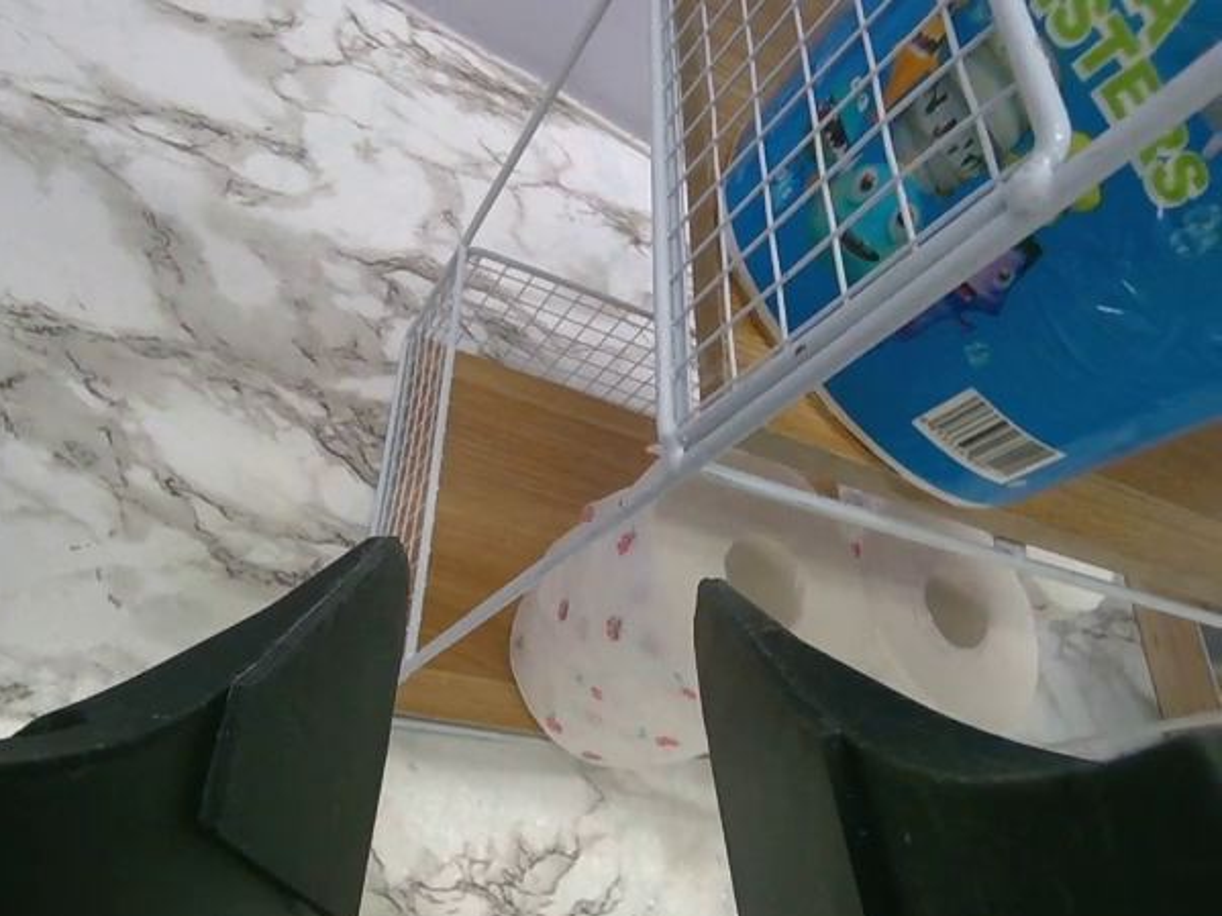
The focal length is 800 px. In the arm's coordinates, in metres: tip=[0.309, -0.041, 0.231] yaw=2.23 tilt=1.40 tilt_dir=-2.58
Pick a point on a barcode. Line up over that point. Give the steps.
Barcode: pixel (965, 427)
Where the gripper would land: (294, 774)
Gap right in the picture ≈ 0.059 m
Gap up in the picture ≈ 0.025 m
Picture right, in the arm's axes = (cos(yaw), sin(yaw)) = (cos(2.23), sin(2.23)) = (-0.612, 0.790)
Picture up, in the arm's axes = (-sin(yaw), cos(yaw)) = (-0.790, -0.612)
Move = gap right * picture right + gap up * picture up = 0.059 * (-0.612, 0.790) + 0.025 * (-0.790, -0.612) = (-0.056, 0.031) m
New position = tip + move = (0.309, -0.041) + (-0.056, 0.031) = (0.253, -0.010) m
Length of the move = sqrt((-0.056)^2 + 0.031^2) = 0.064 m
Already lined up (within 0.02 m)? 0.064 >= 0.02, so no
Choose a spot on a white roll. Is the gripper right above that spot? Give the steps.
White roll: pixel (951, 617)
Where the gripper would land: (294, 774)
Gap right in the picture ≈ 0.247 m
Gap up in the picture ≈ 0.067 m
Picture right, in the arm's axes = (cos(yaw), sin(yaw)) = (cos(2.23), sin(2.23)) = (-0.612, 0.790)
Picture up, in the arm's axes = (-sin(yaw), cos(yaw)) = (-0.790, -0.612)
Move = gap right * picture right + gap up * picture up = 0.247 * (-0.612, 0.790) + 0.067 * (-0.790, -0.612) = (-0.204, 0.154) m
New position = tip + move = (0.309, -0.041) + (-0.204, 0.154) = (0.105, 0.113) m
Length of the move = sqrt((-0.204)^2 + 0.154^2) = 0.256 m
Lined up (within 0.02 m)? 0.256 >= 0.02, so no
